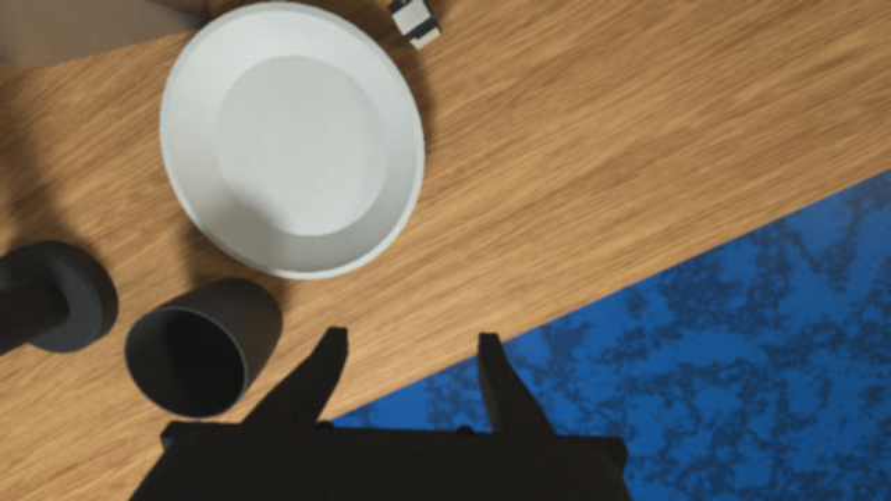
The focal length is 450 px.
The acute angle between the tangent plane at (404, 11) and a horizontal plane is 0°.
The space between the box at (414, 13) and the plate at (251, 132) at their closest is 0.6 inches.
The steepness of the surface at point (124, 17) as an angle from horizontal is 90°.
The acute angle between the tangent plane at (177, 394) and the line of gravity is 2°.
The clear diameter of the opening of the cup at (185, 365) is 3.1 inches.
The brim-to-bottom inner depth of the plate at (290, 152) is 0.7 inches.
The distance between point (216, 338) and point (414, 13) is 11.1 inches.
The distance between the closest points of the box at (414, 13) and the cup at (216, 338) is 8.0 inches.
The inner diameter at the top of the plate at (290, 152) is 6.6 inches.
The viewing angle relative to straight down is 17°.
